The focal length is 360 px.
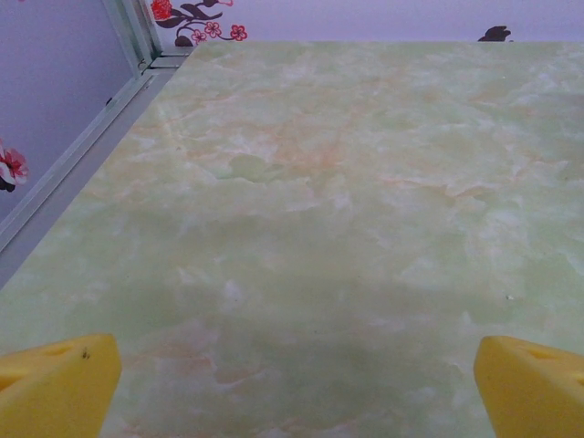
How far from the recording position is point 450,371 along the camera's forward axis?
154 millimetres

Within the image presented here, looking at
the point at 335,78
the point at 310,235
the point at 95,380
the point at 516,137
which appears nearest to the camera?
the point at 95,380

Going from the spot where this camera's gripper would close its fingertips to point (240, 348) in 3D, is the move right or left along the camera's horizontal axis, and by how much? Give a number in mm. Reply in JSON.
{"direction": "left", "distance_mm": 25}

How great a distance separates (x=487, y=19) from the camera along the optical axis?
36.8 cm

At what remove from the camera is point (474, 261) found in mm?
190

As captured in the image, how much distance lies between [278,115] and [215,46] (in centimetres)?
16.3

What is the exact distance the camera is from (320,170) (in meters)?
0.246

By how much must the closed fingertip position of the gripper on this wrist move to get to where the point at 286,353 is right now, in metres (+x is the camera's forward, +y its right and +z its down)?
(0.069, -0.003, 0.032)

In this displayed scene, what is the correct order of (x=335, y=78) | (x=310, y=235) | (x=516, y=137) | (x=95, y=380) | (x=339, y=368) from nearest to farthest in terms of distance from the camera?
1. (x=95, y=380)
2. (x=339, y=368)
3. (x=310, y=235)
4. (x=516, y=137)
5. (x=335, y=78)

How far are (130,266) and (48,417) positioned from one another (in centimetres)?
14.1

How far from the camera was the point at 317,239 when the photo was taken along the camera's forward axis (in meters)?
0.207

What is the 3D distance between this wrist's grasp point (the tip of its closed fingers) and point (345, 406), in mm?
74

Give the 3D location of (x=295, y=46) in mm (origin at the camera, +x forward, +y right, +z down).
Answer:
(379, 3, -182)

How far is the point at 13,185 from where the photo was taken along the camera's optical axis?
303mm

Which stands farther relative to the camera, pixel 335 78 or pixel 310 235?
pixel 335 78

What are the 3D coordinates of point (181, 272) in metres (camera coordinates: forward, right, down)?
(0.198, -0.061, 0.030)

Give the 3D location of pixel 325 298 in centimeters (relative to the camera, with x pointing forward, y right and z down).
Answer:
(18.1, 1.7, 4.1)

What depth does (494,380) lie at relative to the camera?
8.5cm

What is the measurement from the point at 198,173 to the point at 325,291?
0.128m

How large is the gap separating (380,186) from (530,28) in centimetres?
29.3

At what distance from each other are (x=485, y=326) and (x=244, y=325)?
0.375 ft

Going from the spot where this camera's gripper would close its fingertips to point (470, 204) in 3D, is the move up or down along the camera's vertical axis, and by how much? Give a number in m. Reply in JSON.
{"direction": "up", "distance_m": 0.038}

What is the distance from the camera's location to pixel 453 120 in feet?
0.896

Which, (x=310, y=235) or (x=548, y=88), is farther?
(x=548, y=88)

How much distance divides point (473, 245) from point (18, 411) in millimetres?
200

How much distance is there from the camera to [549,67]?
0.314 m

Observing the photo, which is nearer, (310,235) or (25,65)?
(310,235)
